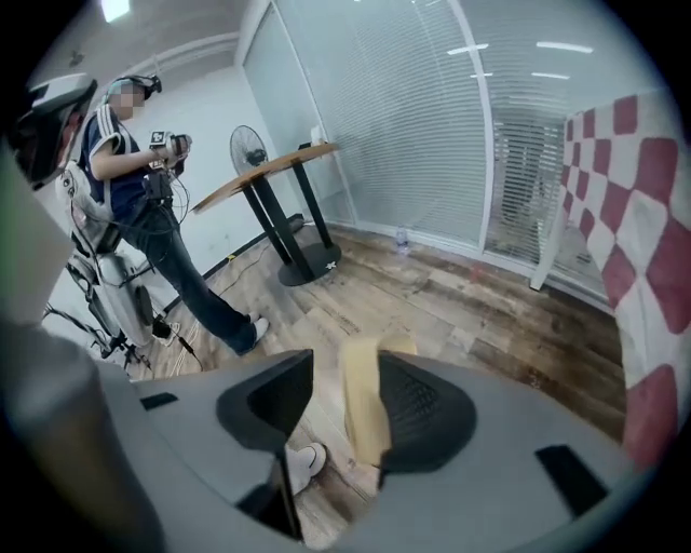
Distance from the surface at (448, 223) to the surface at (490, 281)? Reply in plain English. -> Between the surface at (490, 281) and the surface at (448, 223), the distance is 39.8 cm.
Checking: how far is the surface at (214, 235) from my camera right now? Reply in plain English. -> The camera is separated from the surface at (214, 235) by 177.5 cm.
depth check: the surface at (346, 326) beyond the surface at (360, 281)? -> No
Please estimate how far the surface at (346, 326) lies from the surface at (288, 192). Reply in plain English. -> A string stretched from the surface at (346, 326) to the surface at (288, 192) would measure 220.1 cm.
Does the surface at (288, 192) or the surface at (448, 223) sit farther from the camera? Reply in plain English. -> Of the surface at (288, 192) and the surface at (448, 223), the more distant from the viewpoint is the surface at (288, 192).
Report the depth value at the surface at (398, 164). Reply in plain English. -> The photo places the surface at (398, 164) at a depth of 83.5 cm.
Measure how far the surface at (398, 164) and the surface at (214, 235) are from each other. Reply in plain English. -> The distance of the surface at (398, 164) from the surface at (214, 235) is about 227.0 cm.
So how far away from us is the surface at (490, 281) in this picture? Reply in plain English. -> By my estimate, the surface at (490, 281) is 66.1 cm from the camera.
